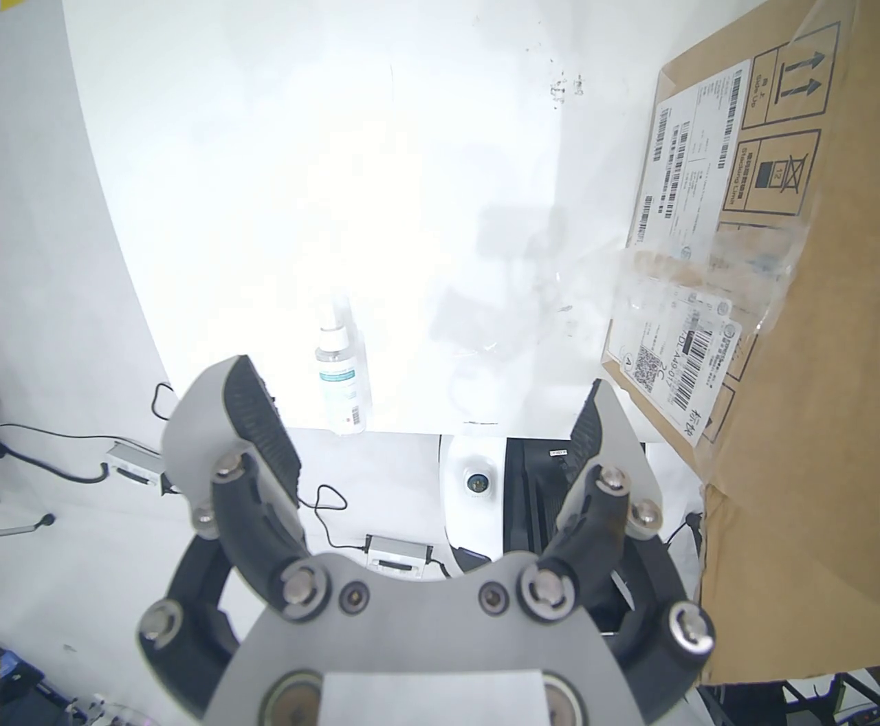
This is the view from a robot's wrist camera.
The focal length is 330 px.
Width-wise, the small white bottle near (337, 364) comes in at 36 millimetres.
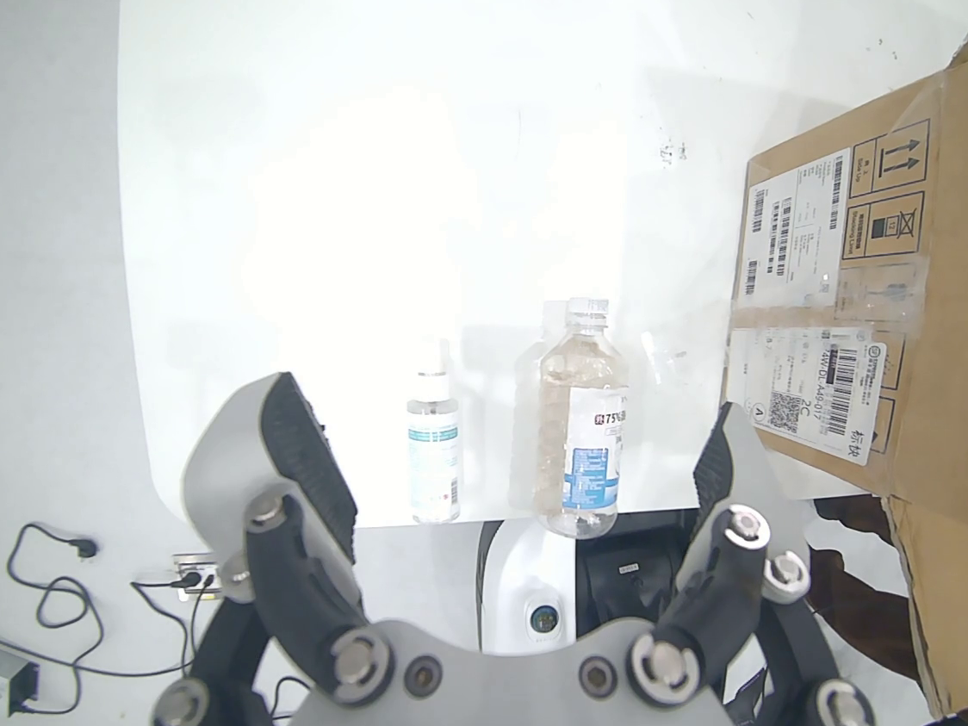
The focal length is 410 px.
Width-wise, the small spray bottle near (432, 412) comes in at 37 millimetres.
